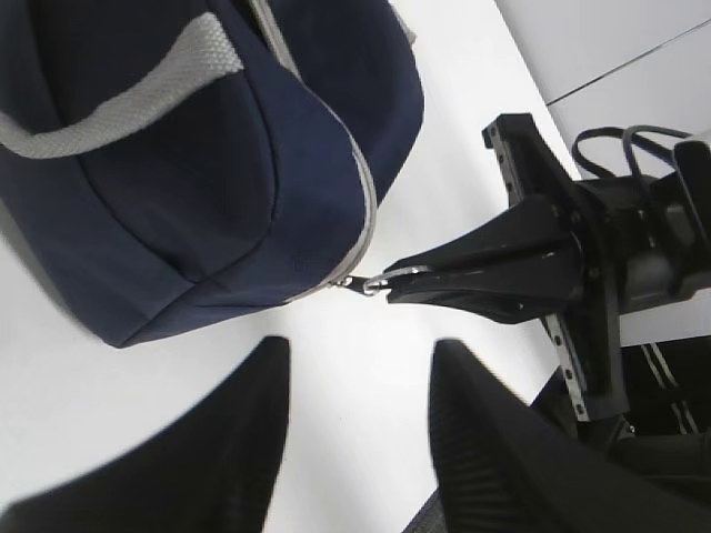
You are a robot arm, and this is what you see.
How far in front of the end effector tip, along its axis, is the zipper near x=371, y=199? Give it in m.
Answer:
Approximately 0.122 meters
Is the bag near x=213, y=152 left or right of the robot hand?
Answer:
Left
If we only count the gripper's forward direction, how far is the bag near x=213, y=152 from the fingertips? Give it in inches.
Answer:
Approximately 3.5 inches
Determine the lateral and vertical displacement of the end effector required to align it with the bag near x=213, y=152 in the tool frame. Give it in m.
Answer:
0.052 meters to the left / 0.035 meters up
